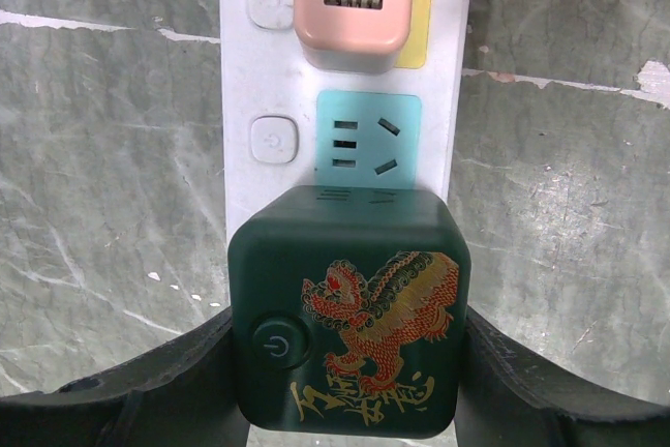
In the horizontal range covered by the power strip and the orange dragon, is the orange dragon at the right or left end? right
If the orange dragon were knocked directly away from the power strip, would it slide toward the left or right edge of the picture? right
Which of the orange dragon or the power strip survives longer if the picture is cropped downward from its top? the orange dragon
